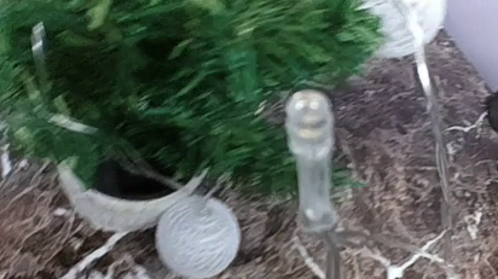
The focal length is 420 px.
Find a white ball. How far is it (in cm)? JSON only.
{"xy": [197, 234], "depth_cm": 22.9}
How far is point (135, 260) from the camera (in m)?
0.266
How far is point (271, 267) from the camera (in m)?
0.308
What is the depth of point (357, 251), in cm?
35.0
